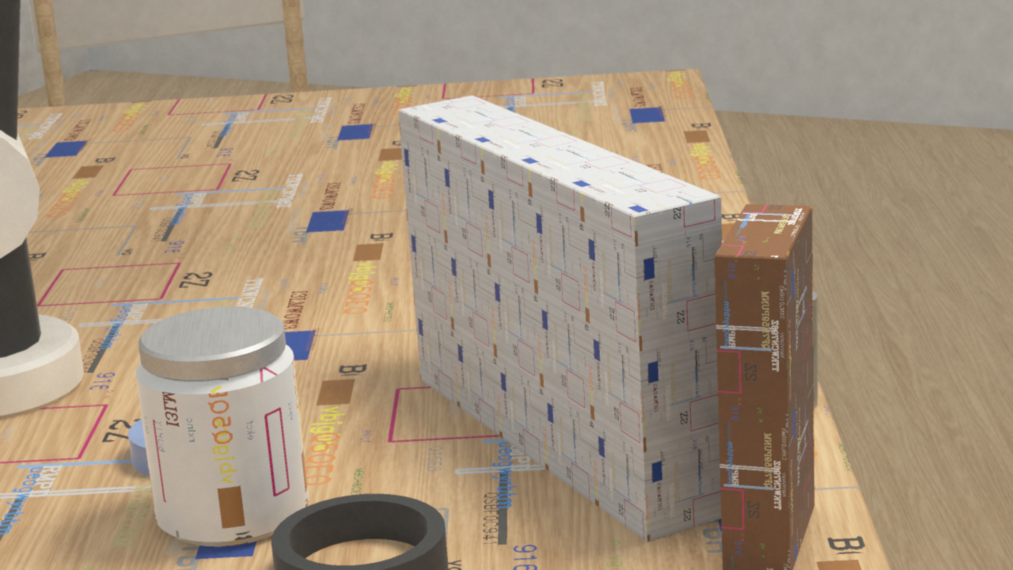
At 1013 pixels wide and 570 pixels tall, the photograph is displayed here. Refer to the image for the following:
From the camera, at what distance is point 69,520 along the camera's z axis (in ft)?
3.704

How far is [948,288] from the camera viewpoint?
11.732 feet

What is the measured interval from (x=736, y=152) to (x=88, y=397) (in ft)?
10.976

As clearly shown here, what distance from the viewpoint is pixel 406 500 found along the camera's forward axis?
1.071 meters

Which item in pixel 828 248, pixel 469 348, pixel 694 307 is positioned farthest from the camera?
pixel 828 248

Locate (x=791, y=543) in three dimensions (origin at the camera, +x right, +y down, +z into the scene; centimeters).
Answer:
(15.1, 13.6, 100.8)

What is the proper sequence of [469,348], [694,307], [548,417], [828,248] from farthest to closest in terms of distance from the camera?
[828,248] > [469,348] > [548,417] > [694,307]

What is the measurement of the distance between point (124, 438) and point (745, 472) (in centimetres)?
44.3

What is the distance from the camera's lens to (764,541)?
100.6cm

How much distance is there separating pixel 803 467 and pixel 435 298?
1.011 ft

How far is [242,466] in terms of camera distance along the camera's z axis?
1.065 metres

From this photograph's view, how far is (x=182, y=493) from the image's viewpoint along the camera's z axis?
1.072 m

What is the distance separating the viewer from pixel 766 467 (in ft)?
3.251

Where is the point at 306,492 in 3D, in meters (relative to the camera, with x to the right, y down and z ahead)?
(-0.117, 0.121, 1.114)

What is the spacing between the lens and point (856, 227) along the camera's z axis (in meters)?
3.946

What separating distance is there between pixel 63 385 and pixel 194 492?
0.271 meters

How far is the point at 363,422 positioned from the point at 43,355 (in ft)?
0.757

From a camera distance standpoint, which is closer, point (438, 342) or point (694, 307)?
point (694, 307)

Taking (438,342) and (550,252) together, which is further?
(438,342)

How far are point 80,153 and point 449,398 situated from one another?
2.602 feet

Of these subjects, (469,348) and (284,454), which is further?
(469,348)

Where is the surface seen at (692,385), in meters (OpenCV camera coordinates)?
(0.101, 0.055, 1.042)

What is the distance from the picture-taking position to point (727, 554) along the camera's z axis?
3.329 feet
